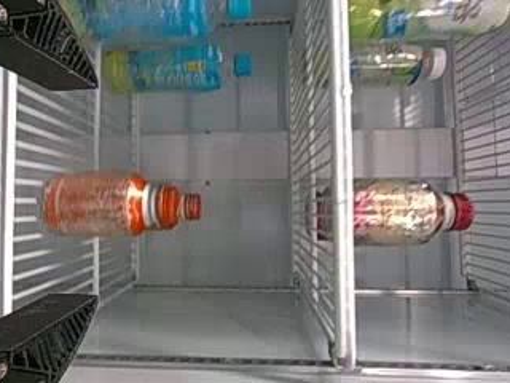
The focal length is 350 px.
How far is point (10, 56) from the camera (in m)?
0.137
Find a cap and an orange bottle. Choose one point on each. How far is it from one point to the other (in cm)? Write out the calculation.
Cap: at (241, 59), depth: about 47.7 cm
Orange bottle: at (99, 203), depth: about 32.9 cm
Offset in the image plane: about 23.9 cm
Depth offset = 47.7 - 32.9 = 14.8 cm
Distance = sqrt(offset in the image plane^2 + depth offset^2) = sqrt(23.9^2 + 14.8^2) = 28.1 cm
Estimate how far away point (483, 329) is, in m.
0.397
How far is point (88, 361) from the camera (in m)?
0.323
